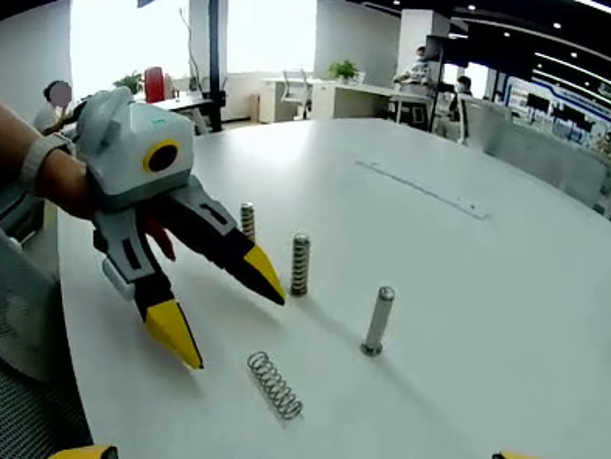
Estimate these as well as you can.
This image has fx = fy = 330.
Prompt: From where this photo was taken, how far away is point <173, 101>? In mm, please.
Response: Point <173, 101> sits about 1119 mm away.

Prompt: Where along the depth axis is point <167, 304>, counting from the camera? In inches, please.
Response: Around 7.9 in.

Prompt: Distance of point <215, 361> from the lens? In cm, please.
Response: It's 22.5 cm away.

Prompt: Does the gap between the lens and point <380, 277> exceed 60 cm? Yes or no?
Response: no

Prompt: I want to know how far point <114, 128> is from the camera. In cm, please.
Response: Somewhere near 18.2 cm.

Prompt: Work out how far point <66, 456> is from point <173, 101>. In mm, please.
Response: They're about 1266 mm apart.

